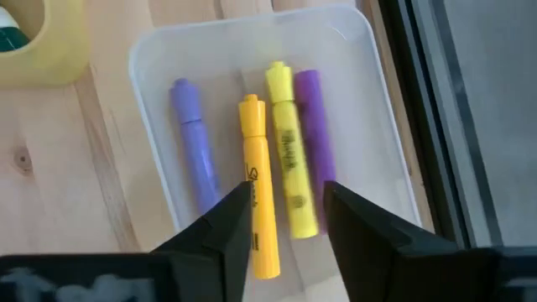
shift to point the gripper at the darker purple marker at (x=310, y=118) (inches)	right 0.8; up 0.3
the pale purple marker at (x=191, y=143) fingertip range (inches)	3.6
remaining fingertip advance to the darker purple marker at (x=310, y=118) (inches)	3.9
